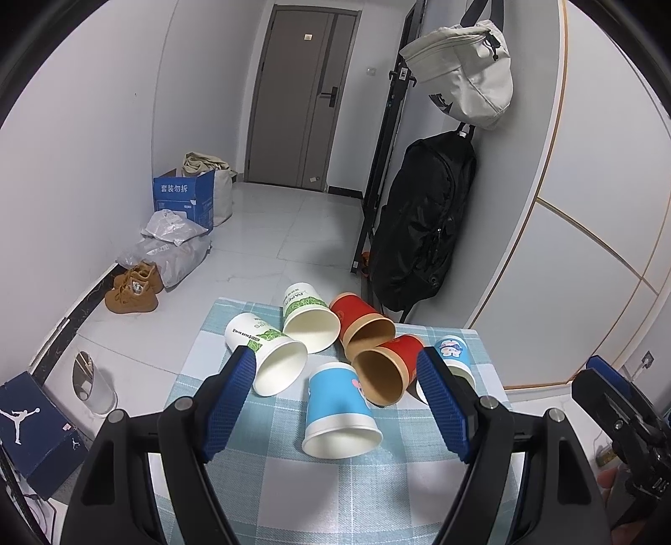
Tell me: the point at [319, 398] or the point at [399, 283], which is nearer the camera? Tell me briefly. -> The point at [319, 398].
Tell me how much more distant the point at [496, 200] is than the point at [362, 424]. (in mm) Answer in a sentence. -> The point at [496, 200] sits 236mm further back.
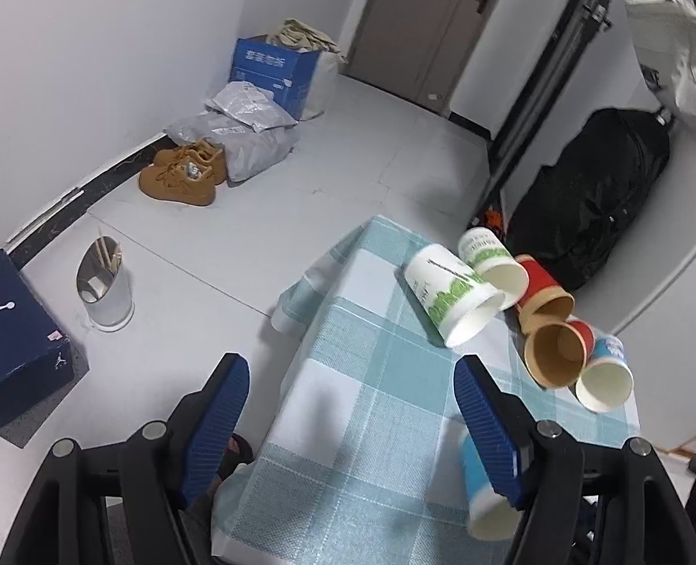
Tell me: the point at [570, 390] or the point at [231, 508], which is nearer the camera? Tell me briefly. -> The point at [231, 508].
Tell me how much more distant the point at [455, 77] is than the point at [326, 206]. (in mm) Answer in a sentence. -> The point at [455, 77] sits 971mm further back.
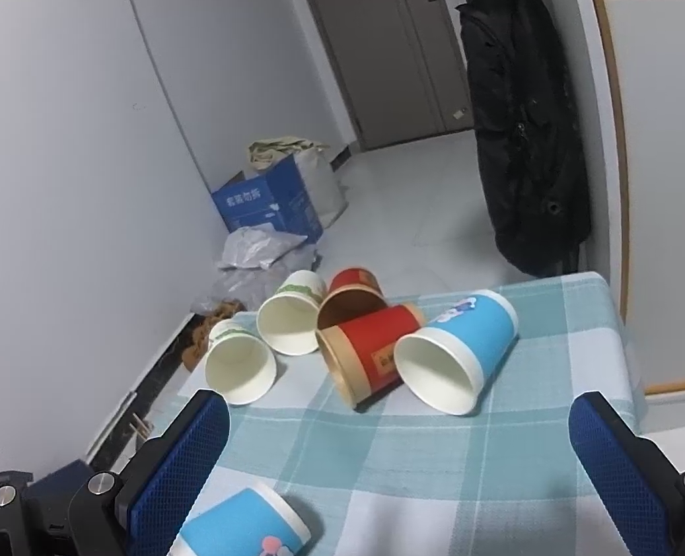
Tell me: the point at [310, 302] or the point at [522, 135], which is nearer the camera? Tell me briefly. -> The point at [310, 302].
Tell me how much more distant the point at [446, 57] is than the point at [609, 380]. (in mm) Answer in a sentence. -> The point at [446, 57] sits 1931mm further back.
